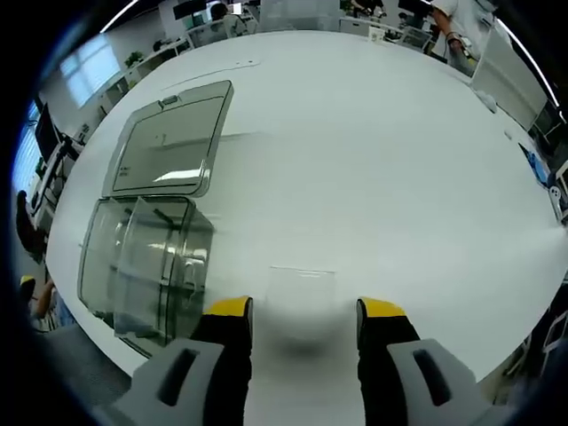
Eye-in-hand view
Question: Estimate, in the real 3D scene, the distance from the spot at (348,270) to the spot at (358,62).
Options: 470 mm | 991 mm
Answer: 470 mm

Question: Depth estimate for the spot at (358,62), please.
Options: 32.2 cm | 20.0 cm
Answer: 32.2 cm

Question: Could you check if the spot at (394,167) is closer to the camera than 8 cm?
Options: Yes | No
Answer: No

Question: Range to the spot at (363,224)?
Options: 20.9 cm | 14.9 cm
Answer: 14.9 cm

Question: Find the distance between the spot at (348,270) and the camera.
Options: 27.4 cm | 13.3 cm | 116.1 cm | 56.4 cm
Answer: 13.3 cm

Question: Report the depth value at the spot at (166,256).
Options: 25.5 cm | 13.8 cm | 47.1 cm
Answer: 13.8 cm

